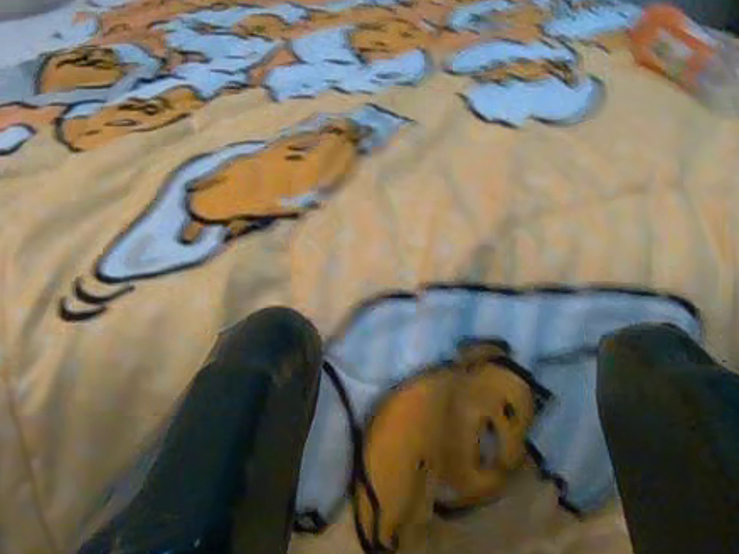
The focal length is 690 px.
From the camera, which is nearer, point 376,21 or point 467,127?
point 467,127

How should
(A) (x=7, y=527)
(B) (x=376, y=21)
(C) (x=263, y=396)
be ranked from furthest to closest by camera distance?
(B) (x=376, y=21)
(A) (x=7, y=527)
(C) (x=263, y=396)

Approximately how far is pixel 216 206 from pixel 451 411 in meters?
0.203

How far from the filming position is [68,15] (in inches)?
45.38

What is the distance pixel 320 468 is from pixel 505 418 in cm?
11.0

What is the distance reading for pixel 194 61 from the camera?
0.783m

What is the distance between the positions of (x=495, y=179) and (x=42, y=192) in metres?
0.313

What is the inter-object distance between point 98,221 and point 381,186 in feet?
0.603

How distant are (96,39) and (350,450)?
0.792 meters

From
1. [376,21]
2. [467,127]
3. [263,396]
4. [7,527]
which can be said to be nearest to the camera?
[263,396]

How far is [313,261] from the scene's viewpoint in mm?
412

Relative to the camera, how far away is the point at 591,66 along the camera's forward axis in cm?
64.6

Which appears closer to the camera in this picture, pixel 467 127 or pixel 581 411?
pixel 581 411

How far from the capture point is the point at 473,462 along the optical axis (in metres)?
0.397

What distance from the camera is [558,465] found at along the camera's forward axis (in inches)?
16.12

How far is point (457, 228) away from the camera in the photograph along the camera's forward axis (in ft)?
1.403

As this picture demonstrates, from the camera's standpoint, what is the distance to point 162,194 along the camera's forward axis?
473mm

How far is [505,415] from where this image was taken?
0.394m

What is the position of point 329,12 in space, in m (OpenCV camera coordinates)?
(-0.057, -0.377, 0.983)

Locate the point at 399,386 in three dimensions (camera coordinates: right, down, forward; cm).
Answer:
(1.7, 6.1, 38.2)

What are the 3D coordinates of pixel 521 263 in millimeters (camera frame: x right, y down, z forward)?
(91, -8, 410)

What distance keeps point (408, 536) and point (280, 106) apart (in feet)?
1.276

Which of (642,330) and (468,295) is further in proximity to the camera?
(468,295)
